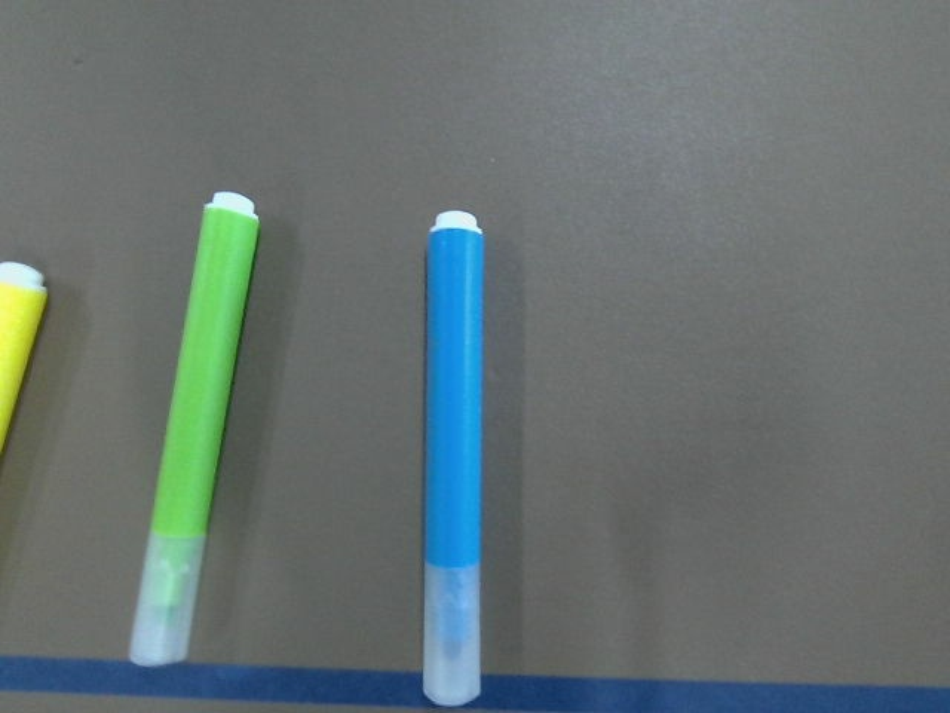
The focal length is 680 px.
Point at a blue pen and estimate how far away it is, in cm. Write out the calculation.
Location: (453, 297)
Edges: (426, 458), (479, 458)
Size in the image = 479 - 426 = 53 px
Real size ~ 1.5 cm
Depth = focal length * real size / size in the image = 680 * 1.5 / 53 = 19.2 cm
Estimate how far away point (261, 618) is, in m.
0.200
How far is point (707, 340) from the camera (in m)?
0.199
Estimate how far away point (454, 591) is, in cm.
18.8
